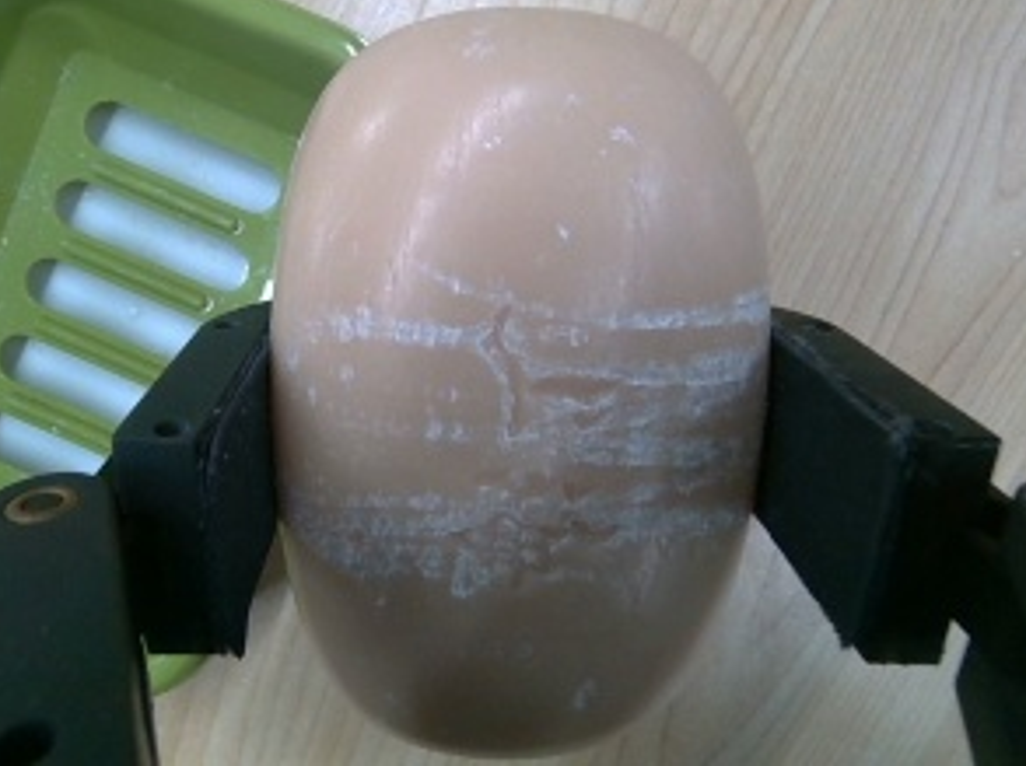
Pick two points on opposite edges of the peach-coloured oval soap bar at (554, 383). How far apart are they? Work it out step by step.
Actual size ≈ 5.0 cm
Endpoints: (274, 383), (761, 383)
Apparent size = 761 - 274 = 487 px
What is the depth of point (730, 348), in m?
0.075
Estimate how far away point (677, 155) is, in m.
0.073
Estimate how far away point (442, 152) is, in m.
0.071
